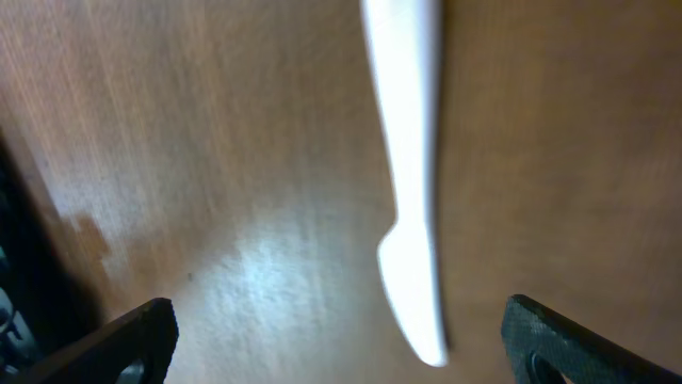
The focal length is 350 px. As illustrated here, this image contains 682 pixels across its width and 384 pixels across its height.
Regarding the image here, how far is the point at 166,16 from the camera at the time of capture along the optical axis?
0.448 ft

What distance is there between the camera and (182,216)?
179 millimetres

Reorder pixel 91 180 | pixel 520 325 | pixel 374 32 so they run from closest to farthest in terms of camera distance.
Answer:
pixel 520 325, pixel 374 32, pixel 91 180

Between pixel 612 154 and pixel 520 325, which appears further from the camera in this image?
pixel 612 154

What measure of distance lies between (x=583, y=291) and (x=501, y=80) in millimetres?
94

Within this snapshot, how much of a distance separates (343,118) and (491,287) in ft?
0.32

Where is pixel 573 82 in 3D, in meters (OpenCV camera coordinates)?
(0.075, -0.036, 0.111)

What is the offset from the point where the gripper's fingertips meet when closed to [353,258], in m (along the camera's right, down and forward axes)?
(0.006, -0.003, 0.068)

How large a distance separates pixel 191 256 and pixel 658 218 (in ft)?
0.69

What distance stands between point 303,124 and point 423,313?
4.08 inches

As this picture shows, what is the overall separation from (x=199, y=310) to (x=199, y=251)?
46 mm

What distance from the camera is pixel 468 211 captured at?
13.9cm

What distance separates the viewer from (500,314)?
0.511 feet

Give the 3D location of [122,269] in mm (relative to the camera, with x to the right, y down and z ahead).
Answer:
(-135, 47, 210)

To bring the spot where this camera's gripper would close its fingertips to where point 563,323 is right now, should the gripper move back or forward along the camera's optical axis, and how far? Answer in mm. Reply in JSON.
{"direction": "back", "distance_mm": 22}

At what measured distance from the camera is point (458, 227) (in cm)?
14.3

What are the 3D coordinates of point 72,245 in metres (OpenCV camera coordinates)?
(-0.167, 0.033, 0.213)

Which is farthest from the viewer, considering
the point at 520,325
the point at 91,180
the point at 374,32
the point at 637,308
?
the point at 91,180

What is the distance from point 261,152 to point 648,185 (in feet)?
0.48

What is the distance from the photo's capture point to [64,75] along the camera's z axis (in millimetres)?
161

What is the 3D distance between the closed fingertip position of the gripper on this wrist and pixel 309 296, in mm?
89

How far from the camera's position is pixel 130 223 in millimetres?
191

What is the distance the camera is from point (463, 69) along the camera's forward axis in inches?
4.65

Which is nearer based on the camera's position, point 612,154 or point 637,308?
point 612,154

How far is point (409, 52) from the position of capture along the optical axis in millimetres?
115

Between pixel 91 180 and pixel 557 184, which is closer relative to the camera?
pixel 557 184

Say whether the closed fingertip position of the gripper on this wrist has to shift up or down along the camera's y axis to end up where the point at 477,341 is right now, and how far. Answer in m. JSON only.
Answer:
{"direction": "down", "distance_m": 0.038}
